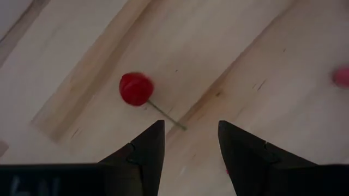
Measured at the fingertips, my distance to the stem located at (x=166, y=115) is 4.4 cm.
